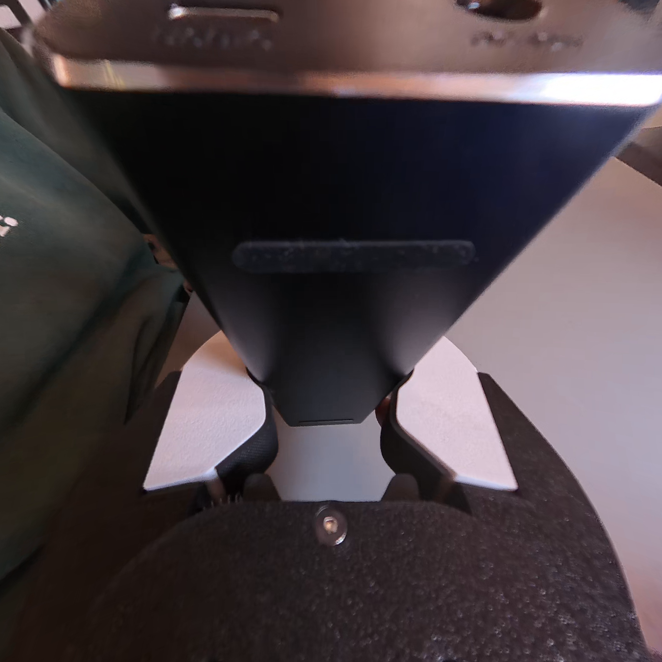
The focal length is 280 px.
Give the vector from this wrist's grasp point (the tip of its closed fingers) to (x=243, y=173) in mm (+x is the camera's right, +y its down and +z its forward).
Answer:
(-10, -10, -112)

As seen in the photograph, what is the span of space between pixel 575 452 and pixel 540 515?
16.8cm

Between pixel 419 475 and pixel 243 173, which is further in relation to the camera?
pixel 419 475

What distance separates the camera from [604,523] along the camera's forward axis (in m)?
0.151

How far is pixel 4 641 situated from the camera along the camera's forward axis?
6.44 inches

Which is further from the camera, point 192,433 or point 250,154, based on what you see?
point 192,433

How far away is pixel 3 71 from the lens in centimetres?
21.8

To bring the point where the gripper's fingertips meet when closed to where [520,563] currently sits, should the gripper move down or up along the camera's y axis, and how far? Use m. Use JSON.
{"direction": "down", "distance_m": 0.046}

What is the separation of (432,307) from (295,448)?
16.8 centimetres

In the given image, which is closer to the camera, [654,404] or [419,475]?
[419,475]

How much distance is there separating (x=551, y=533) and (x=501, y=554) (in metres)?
0.014

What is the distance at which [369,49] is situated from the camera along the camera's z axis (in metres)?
0.027

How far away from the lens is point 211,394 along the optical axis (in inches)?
3.20

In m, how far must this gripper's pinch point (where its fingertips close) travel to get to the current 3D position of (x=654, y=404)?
0.228

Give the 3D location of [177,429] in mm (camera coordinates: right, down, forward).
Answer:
(-39, 25, 71)

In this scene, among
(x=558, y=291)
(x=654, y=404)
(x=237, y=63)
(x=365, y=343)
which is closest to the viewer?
(x=237, y=63)

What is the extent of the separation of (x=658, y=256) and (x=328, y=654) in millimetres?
404

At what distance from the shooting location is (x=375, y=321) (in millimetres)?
59

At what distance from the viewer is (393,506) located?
0.171 feet

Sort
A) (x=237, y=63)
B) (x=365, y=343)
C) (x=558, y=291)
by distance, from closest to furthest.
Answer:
(x=237, y=63) → (x=365, y=343) → (x=558, y=291)

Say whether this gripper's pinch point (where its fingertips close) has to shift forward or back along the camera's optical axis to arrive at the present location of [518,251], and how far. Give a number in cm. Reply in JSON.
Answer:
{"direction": "back", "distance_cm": 10.0}

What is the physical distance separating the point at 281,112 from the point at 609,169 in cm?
54.3

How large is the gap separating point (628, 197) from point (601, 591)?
0.463m

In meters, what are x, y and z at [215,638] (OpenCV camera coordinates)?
(-0.016, 0.042, 0.038)

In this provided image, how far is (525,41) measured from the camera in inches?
1.10

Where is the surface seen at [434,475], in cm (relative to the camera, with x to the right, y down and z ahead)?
(2.4, 3.3, 6.4)

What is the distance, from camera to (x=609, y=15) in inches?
1.14
